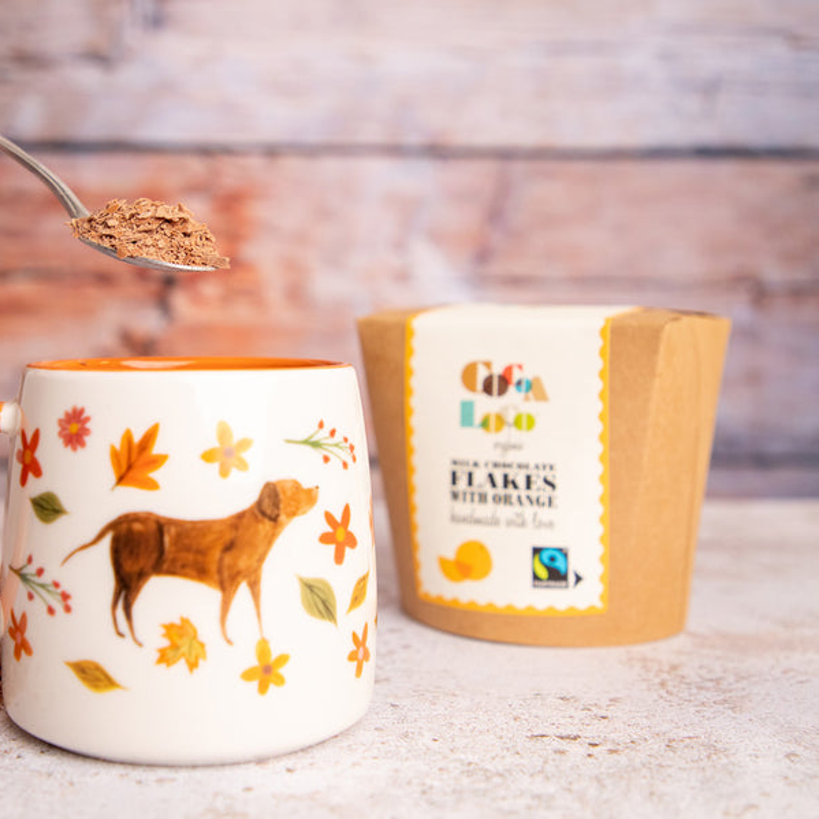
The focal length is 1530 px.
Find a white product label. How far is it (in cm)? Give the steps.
Position in the image: (509, 455)
Edges: (503, 308), (514, 611)
Apparent span = √((514 - 503)² + (611 - 308)²) = 303 px
True span ≈ 8.8 cm
Depth = focal length × true span / apparent span = 1530 × 8.8 / 303 = 44.4 cm
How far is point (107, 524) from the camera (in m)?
0.35
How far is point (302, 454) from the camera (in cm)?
35.8
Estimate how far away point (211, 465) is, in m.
0.35
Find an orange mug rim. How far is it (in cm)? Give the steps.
Position in the image: (183, 364)
Edges: (28, 367), (347, 364)
Apparent span = √((347 - 28)² + (367 - 364)²) = 319 px
True span ≈ 8.5 cm
Depth = focal length × true span / apparent span = 1530 × 8.5 / 319 = 40.8 cm
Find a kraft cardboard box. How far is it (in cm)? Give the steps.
Position in the image: (544, 464)
Edges: (440, 308), (656, 636)
Apparent span = √((656 - 440)² + (636 - 308)²) = 393 px
True span ≈ 11.3 cm
Depth = focal length × true span / apparent span = 1530 × 11.3 / 393 = 44.0 cm
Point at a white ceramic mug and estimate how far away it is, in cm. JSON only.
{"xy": [170, 555], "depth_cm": 34.9}
